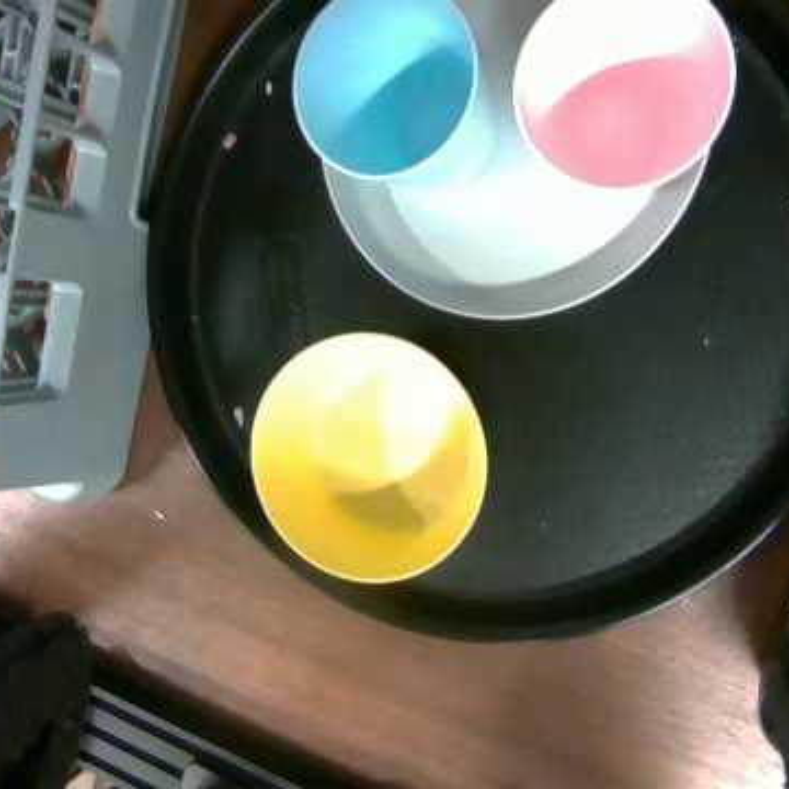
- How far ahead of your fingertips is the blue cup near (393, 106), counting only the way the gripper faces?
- 11.7 in
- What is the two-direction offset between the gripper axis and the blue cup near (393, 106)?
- 0.7 in left / 2.1 in up
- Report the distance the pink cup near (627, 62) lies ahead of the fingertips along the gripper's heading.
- 11.0 in
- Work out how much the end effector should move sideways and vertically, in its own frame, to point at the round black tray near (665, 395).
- 4.6 in right / 2.9 in down
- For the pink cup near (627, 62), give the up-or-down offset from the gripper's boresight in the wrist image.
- 2.9 in up
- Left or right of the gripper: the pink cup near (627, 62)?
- right
